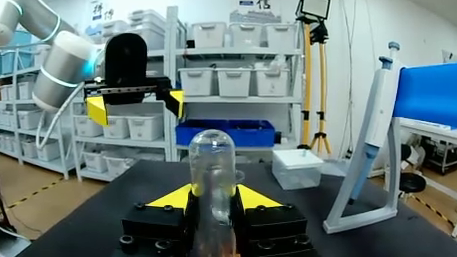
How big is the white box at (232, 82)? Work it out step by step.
Actual size ≈ 25.2 cm
Edge pixels: (218, 82), (249, 82)
Size in the image = 249 − 218 = 31 px
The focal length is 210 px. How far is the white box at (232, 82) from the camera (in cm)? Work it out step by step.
Depth = focal length × actual size ÷ size in the image = 210 × 25.2 ÷ 31 = 170.7 cm
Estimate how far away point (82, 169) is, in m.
2.05
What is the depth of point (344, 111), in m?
2.22
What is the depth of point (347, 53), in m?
2.17
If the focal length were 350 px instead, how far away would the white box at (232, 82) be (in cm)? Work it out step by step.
Depth = focal length × actual size ÷ size in the image = 350 × 25.2 ÷ 31 = 284.5 cm
